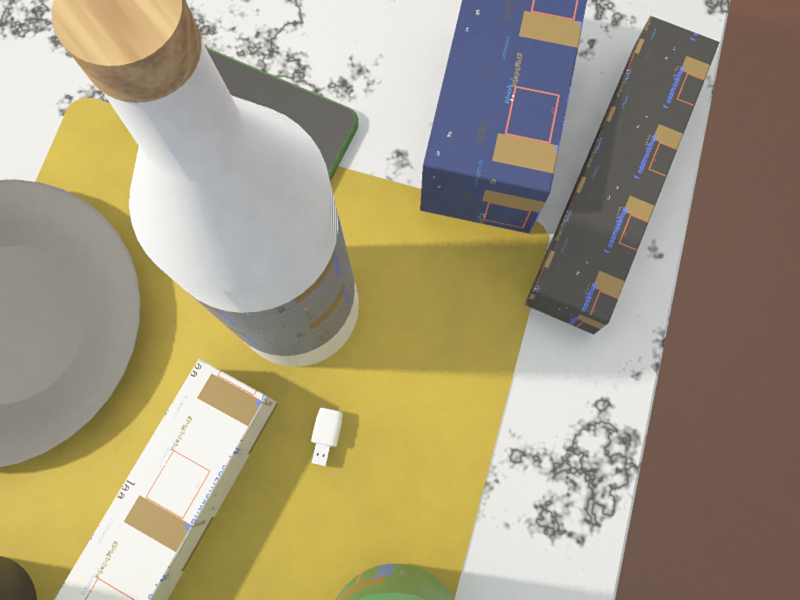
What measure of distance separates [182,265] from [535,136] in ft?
0.739

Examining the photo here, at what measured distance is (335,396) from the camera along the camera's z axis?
0.452 m

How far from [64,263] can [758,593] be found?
1.181 m

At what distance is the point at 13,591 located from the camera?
404 mm

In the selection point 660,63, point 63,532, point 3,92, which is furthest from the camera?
point 3,92

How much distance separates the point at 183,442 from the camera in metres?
0.406

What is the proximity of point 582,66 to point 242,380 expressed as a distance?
30.4cm

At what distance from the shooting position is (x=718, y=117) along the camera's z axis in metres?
1.398

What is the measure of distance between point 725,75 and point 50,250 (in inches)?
52.09

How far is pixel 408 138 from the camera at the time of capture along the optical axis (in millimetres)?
492

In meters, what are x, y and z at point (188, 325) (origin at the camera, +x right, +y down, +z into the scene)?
(-0.130, 0.016, 0.462)

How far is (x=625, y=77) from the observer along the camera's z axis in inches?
18.12

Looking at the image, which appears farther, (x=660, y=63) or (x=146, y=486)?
(x=660, y=63)

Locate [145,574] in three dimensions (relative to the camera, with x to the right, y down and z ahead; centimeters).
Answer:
(-13.2, 14.3, 39.0)

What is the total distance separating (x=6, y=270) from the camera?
0.467m

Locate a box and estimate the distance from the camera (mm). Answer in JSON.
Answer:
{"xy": [622, 177], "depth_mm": 445}

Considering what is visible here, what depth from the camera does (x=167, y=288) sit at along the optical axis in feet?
1.535

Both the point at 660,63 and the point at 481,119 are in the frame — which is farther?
the point at 660,63
